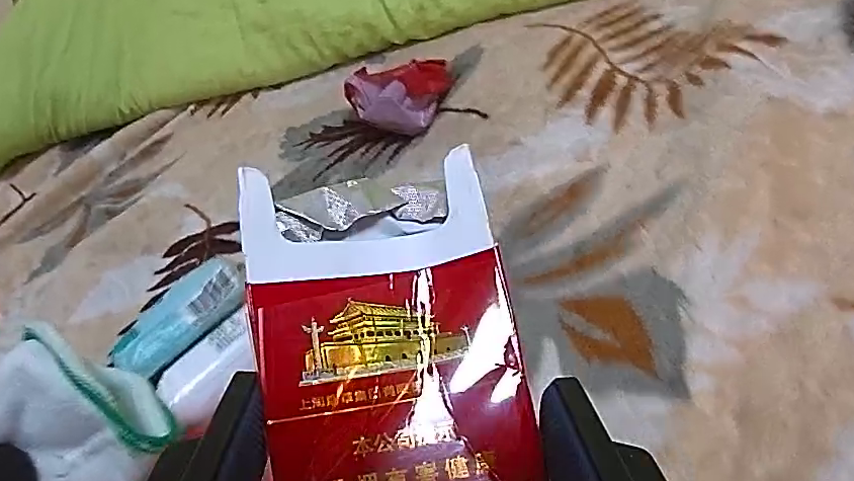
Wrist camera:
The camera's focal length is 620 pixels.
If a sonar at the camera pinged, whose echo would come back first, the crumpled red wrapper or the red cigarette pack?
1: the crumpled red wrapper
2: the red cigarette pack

2

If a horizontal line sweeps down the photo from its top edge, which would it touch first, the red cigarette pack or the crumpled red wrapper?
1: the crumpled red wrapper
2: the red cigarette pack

1

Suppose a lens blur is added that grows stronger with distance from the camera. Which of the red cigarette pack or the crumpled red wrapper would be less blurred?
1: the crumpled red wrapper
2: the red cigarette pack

2

